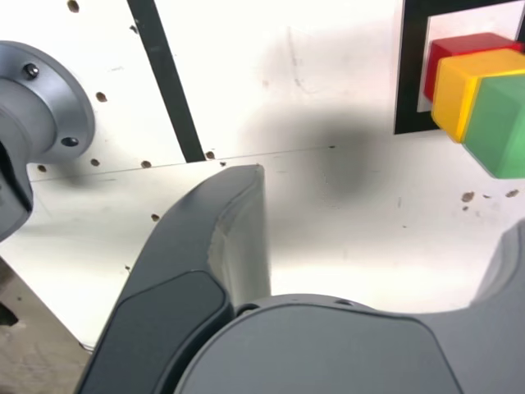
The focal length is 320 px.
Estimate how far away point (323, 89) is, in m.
0.255
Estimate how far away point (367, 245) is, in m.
0.352
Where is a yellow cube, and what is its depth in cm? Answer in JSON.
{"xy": [460, 73], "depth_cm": 17.9}
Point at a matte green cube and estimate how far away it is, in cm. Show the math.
Location: (495, 139)
Opposite edges: (494, 77), (494, 176)
Size in pixels = 176 - 77 = 99 px
True size: about 5.1 cm
Distance = focal length * true size / size in pixels = 320 * 5.1 / 99 = 16.5 cm
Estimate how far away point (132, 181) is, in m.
0.321
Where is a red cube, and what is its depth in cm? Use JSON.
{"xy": [484, 41], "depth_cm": 21.1}
